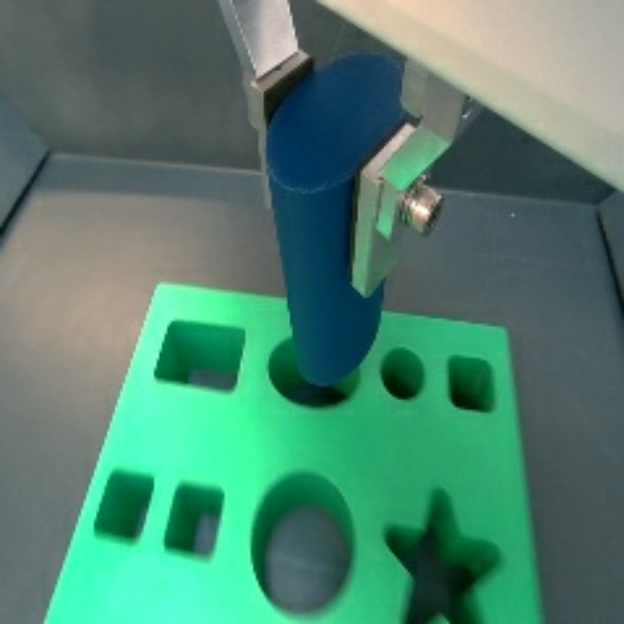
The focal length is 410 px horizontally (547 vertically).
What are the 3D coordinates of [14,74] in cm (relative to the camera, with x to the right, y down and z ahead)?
(-27.9, -16.7, 37.4)

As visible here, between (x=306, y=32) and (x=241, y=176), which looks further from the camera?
(x=241, y=176)

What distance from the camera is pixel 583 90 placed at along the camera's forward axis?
2.38 inches

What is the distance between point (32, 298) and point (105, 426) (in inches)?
4.89

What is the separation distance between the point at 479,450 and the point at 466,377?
45 millimetres

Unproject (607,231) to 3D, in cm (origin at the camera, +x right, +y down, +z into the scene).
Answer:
(25.1, -5.2, 34.8)

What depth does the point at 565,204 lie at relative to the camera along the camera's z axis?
0.369m

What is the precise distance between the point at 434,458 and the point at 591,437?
0.438ft

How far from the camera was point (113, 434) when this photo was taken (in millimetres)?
230

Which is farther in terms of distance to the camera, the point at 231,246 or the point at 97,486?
the point at 231,246

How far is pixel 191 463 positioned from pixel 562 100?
0.209 m

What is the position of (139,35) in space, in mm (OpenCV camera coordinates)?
(-145, -175, 337)

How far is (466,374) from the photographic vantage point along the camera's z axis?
0.257 meters

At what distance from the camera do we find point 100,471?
0.724 ft

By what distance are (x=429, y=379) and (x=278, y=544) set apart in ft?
0.387

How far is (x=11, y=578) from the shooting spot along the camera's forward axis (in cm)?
24.3

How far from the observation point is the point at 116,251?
356 mm

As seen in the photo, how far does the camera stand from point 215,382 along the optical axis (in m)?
0.296

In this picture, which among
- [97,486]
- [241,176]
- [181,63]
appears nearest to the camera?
[97,486]

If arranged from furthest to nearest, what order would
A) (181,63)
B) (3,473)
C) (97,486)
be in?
(181,63) → (3,473) → (97,486)

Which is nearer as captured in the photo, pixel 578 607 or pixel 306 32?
pixel 578 607

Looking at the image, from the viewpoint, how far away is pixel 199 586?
0.195m

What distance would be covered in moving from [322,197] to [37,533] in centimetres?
26.1
